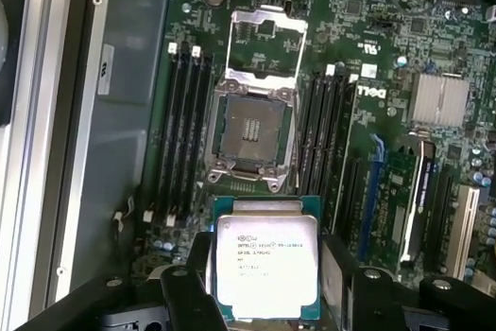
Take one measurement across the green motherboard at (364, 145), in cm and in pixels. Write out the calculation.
Physical span ≈ 30.6 cm
Edge pixels: (152, 115), (491, 163)
Span in the image = sqrt((491 - 152)^2 + (163 - 115)^2) = 342 px
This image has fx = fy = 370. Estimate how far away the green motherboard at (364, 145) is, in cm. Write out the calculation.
Depth = focal length * physical span / span in the image = 370 * 30.6 / 342 = 33.1 cm
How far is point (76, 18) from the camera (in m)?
0.183
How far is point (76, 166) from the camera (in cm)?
18.8
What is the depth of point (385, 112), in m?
0.331
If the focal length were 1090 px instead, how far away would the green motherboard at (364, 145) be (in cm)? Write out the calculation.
Depth = focal length * physical span / span in the image = 1090 * 30.6 / 342 = 97.5 cm
